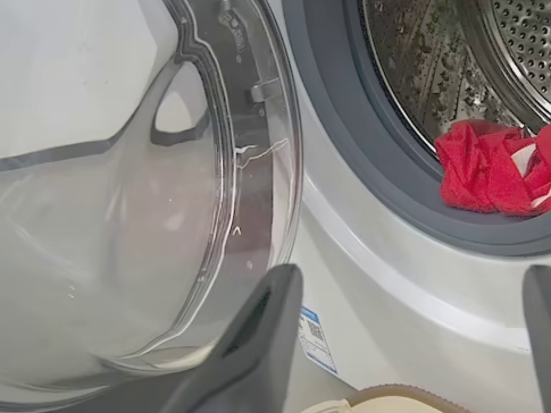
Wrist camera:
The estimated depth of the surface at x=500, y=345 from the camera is 44.1 cm.
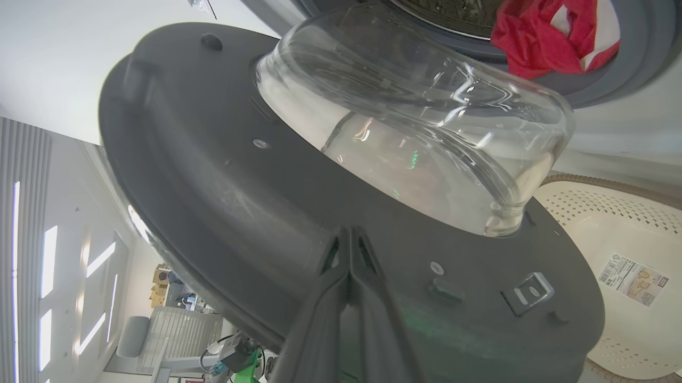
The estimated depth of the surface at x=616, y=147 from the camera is 33.1 cm.
